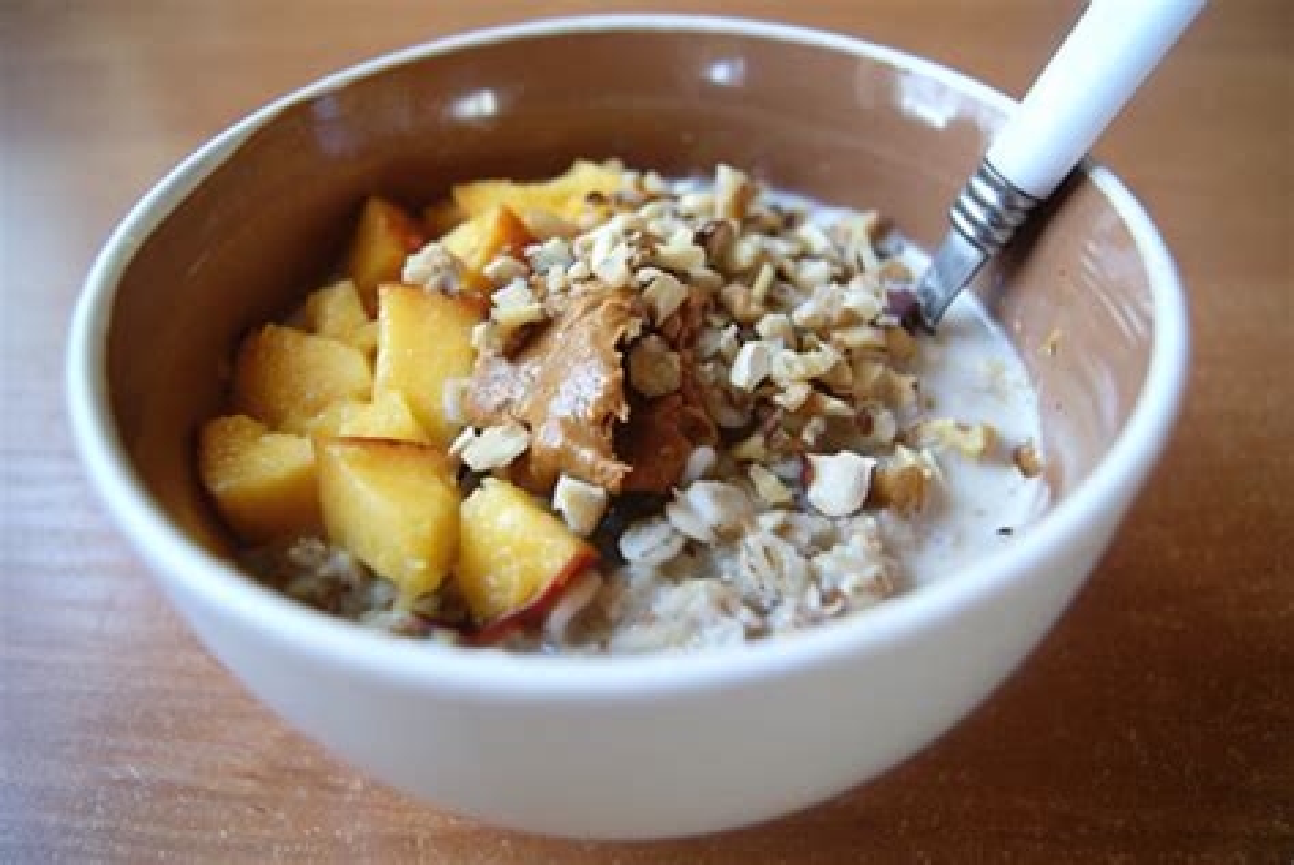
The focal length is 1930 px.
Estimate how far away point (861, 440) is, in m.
0.278
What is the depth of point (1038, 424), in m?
0.285
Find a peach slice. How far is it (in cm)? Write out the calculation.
Pixel: (541, 192)
Edges: (454, 200), (623, 181)
Size in the image = √((623 - 454)² + (200 - 181)²) = 170 px
True size ≈ 2.9 cm
Depth = focal length × true size / size in the image = 1930 × 2.9 / 170 = 32.9 cm
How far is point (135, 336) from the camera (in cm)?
26.8
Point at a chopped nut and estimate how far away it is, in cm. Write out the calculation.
Pixel: (956, 437)
Edges: (913, 432), (995, 443)
Size in the image = √((995 - 913)² + (443 - 432)²) = 83 px
True size ≈ 1.2 cm
Depth = focal length × true size / size in the image = 1930 × 1.2 / 83 = 27.9 cm
